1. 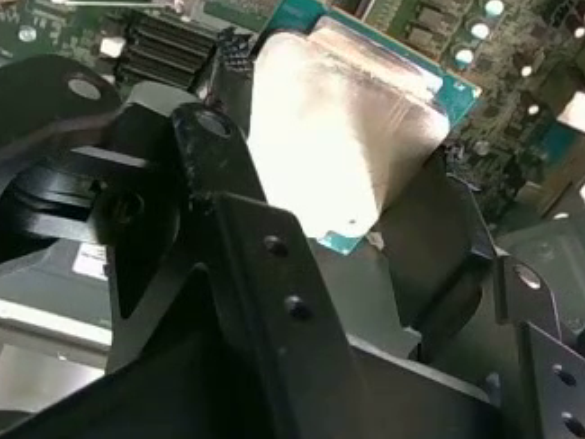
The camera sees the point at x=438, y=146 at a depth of 14.7 cm.
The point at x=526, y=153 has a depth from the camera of 36.4 cm.
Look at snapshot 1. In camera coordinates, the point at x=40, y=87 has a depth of 9.8 cm.
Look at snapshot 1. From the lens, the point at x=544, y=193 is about 35.1 cm away.
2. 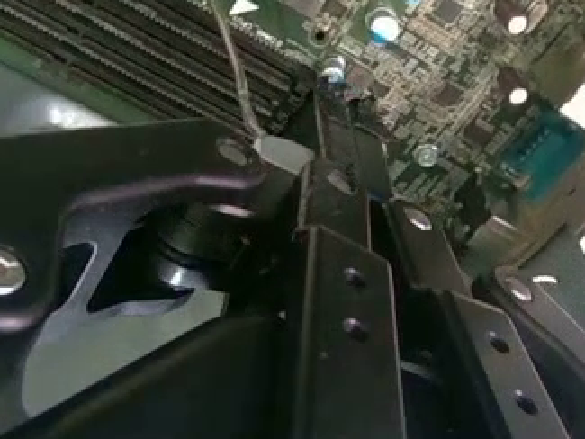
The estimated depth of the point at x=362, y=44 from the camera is 20.5 cm.
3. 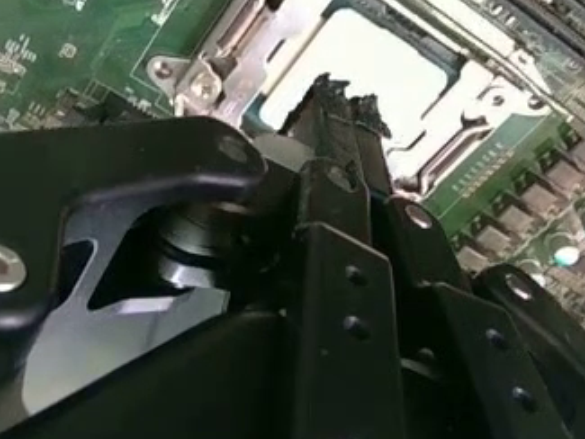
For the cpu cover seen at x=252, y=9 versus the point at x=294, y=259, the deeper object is the cpu cover seen at x=252, y=9.
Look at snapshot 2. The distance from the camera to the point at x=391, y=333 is 8.6 cm.
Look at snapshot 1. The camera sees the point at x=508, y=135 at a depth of 35.7 cm.
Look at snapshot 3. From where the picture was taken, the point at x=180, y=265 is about 10.8 cm away.
